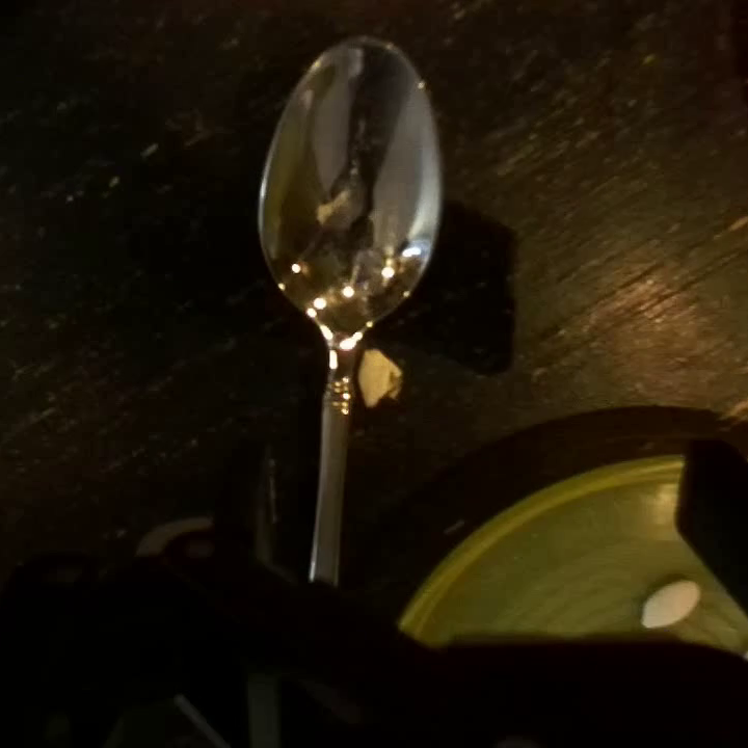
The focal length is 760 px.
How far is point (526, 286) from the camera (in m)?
0.202
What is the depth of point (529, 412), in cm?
21.4
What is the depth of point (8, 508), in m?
0.218
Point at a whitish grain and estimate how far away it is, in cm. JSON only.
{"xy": [670, 603], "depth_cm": 23.1}
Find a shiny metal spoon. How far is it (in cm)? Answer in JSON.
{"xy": [352, 187], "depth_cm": 17.9}
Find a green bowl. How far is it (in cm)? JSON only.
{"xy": [550, 552], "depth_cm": 22.5}
